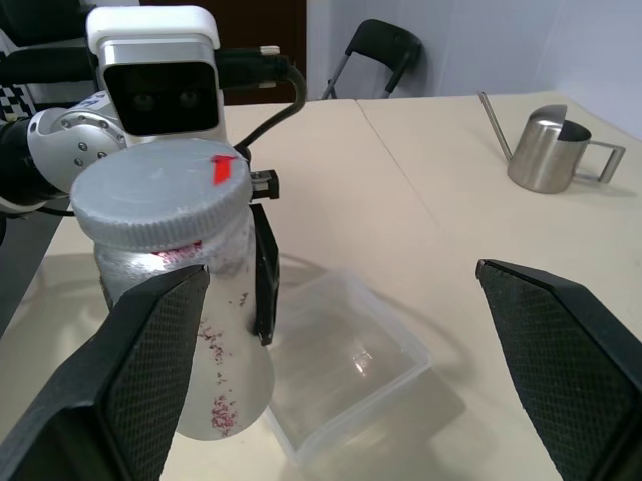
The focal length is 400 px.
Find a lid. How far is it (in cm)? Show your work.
Pixel: (158, 195)
Opposite edges: (75, 213), (249, 177)
Size in pixels = sqrt((249 - 75)^2 + (213 - 177)^2) = 178 px
Real size ≈ 4.9 cm
Distance = focal length * real size / size in pixels = 400 * 4.9 / 178 = 11.0 cm
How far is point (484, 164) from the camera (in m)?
0.541
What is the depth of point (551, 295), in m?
0.073
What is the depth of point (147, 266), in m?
0.111
